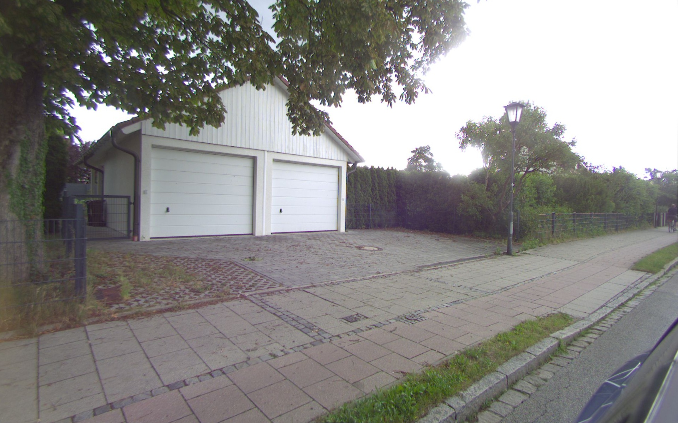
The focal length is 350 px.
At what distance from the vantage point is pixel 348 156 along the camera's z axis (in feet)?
41.6

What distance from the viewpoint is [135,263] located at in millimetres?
6146

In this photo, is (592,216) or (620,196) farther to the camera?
(620,196)

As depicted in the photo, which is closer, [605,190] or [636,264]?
[636,264]

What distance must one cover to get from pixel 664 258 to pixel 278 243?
400 inches

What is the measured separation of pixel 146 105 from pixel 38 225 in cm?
202

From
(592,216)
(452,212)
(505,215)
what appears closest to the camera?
(505,215)

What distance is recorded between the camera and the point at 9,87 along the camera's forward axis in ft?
13.8

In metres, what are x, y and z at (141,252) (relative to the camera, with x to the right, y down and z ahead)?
(-3.83, 0.87, 6.94)

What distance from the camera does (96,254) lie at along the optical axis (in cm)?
647

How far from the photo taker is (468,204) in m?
14.3

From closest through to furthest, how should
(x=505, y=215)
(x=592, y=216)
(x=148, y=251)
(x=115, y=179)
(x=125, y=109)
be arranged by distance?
(x=125, y=109) < (x=148, y=251) < (x=115, y=179) < (x=505, y=215) < (x=592, y=216)

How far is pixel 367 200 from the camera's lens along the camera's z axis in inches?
606

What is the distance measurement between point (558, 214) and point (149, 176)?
15.6 metres

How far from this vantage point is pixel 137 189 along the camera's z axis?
28.0 feet

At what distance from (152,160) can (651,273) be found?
1202cm

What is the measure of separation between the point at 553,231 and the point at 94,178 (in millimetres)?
20791

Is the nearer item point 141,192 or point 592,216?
point 141,192

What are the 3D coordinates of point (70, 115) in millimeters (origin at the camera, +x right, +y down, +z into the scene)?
(-4018, -1352, 5339)

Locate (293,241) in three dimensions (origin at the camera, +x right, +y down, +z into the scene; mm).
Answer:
(-1120, 910, 9595)

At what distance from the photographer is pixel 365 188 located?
1537 cm

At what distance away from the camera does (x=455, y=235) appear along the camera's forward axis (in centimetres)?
1361

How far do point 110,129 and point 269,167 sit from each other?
13.6 ft
